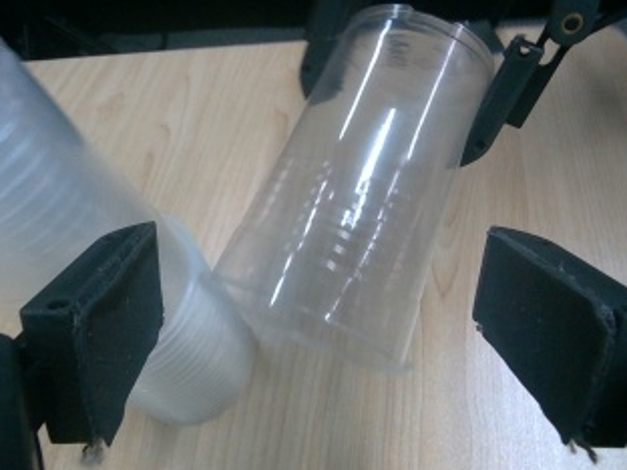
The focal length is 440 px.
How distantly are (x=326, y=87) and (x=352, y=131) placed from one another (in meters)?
0.020

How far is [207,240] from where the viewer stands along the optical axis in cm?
28.4

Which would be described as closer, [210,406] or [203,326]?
[203,326]

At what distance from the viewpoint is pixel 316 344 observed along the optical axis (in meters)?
0.235

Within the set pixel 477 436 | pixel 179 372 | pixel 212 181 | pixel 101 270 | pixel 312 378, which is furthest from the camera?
pixel 212 181

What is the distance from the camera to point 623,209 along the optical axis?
10.13 inches

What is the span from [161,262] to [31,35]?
1.403 metres

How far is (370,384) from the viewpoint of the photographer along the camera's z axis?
0.220 m

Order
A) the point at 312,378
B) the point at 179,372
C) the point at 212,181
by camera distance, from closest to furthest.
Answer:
the point at 179,372 → the point at 312,378 → the point at 212,181

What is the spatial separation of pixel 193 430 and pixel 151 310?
0.151m

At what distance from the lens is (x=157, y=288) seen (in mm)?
98

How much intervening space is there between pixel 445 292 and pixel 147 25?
1601 mm

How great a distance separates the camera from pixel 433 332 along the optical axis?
0.231 metres

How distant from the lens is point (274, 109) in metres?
0.347

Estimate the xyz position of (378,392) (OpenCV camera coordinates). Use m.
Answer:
(0.032, 0.078, 0.217)

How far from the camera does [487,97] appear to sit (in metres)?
0.136

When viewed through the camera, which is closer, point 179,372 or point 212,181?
point 179,372

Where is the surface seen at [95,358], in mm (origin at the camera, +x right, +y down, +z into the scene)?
(-36, 21, 69)

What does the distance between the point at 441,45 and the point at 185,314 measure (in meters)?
0.126

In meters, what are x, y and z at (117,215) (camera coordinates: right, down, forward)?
(-0.061, -0.006, 0.130)

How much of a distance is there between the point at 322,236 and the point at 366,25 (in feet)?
0.227

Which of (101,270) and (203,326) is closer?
(101,270)

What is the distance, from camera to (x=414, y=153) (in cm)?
13.2
